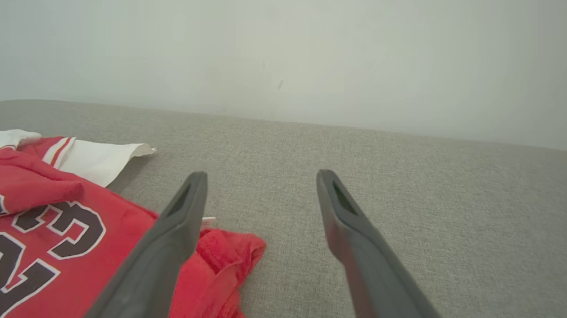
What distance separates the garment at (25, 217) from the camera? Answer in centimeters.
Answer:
20
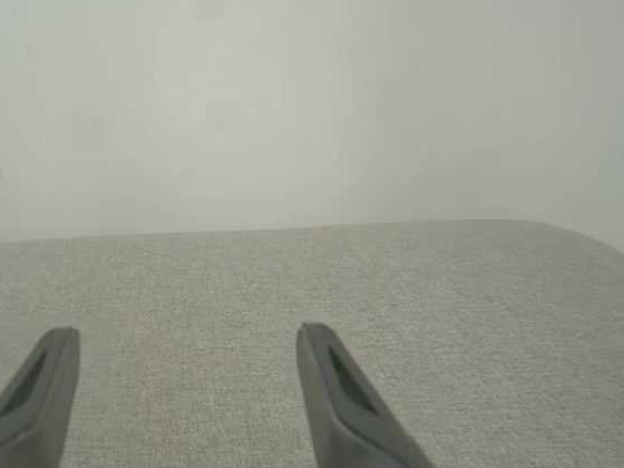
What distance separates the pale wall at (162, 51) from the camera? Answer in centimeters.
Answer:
47
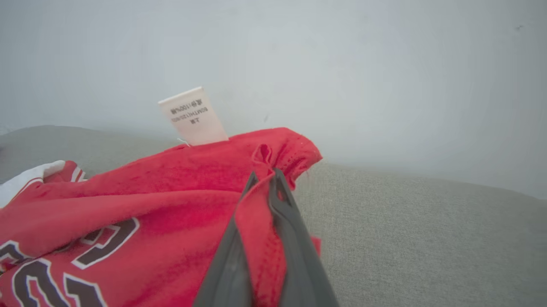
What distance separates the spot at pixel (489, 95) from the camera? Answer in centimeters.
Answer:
32
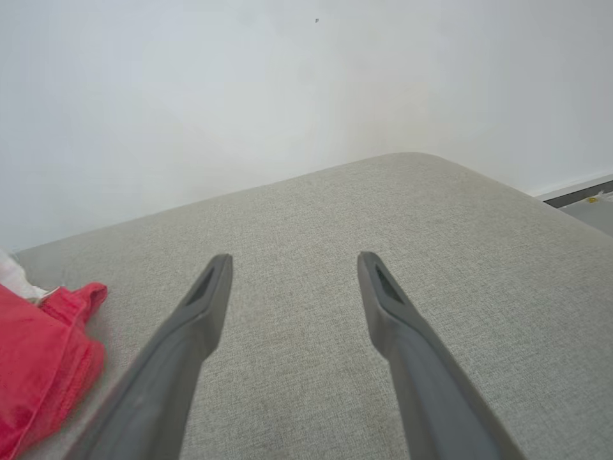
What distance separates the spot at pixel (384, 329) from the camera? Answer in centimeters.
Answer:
8
